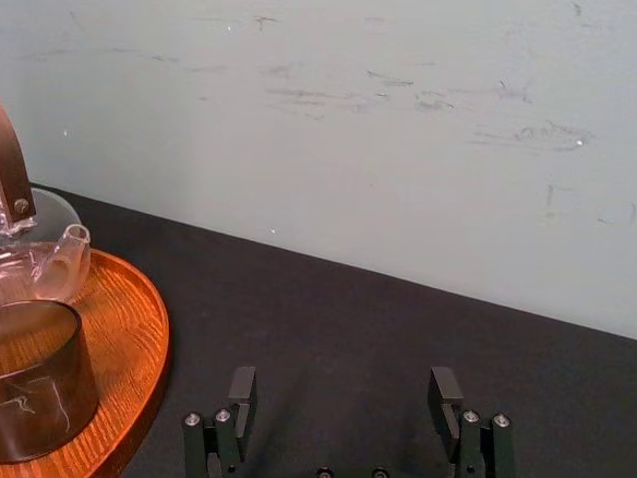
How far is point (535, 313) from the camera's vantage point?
38.0 centimetres

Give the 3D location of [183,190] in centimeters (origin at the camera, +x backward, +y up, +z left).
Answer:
(-49.2, 5.5, 15.3)

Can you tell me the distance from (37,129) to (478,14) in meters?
0.53

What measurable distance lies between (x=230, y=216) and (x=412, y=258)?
8.05 inches

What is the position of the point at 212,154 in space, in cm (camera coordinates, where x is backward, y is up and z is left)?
(-45.7, 8.9, 11.2)

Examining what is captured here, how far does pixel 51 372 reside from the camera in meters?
0.22

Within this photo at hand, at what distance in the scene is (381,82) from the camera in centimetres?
36.2

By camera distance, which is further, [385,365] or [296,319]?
[296,319]

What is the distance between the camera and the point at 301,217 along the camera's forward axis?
0.44 metres

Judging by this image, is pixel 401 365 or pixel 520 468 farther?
pixel 401 365

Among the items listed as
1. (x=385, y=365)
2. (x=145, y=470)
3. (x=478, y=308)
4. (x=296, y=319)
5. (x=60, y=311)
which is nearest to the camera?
(x=145, y=470)

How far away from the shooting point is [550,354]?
1.079 feet

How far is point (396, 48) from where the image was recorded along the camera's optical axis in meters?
0.35

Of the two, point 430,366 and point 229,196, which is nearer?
point 430,366

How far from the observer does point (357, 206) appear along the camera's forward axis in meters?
0.41

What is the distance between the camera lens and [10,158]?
270 millimetres

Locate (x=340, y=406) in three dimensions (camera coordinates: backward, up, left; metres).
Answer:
(-0.273, -0.108, -0.014)

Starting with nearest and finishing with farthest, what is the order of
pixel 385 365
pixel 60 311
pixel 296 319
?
pixel 60 311 < pixel 385 365 < pixel 296 319

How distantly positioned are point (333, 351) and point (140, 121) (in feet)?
1.11

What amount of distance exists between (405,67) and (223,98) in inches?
7.14

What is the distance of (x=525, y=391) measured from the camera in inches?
11.53

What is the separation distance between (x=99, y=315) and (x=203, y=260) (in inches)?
4.57

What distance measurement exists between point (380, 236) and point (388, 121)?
10.8 centimetres
